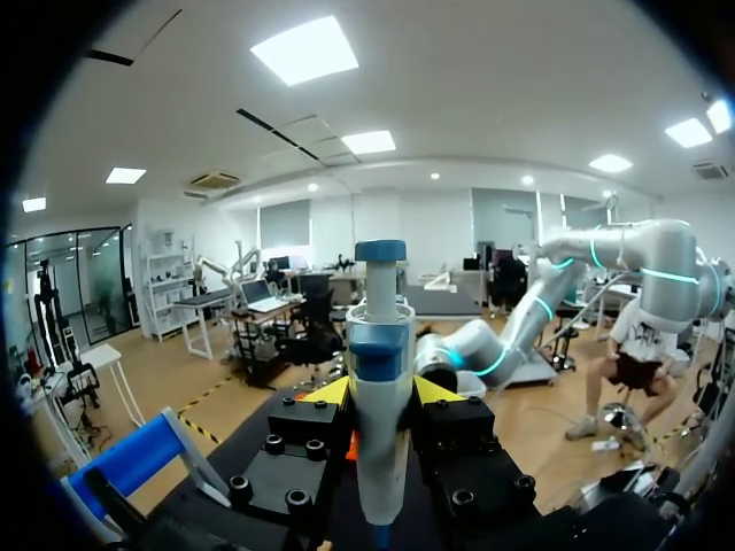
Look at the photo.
How far is the pipette near (379,402) from me, looking through this camera? No need to be exact. Approx. 8 cm
what is distance of pixel (300,362) to the camera
No need to be exact. Approx. 168 cm
Which would the camera see as farther away: pixel (203,452) or pixel (392,175)? Pixel (392,175)
Say which is nearer to the lens: pixel (319,163) or pixel (477,386). Pixel (477,386)
camera to pixel (396,94) distance pls
No need to be exact. Approx. 166 cm
Give the 3D distance separating pixel (392,175) and the pipette near (379,402). No need to be exact. Approx. 439 cm
From where this photo was taken, how far away is pixel (552,179)? No need to be exact. Approx. 333 cm
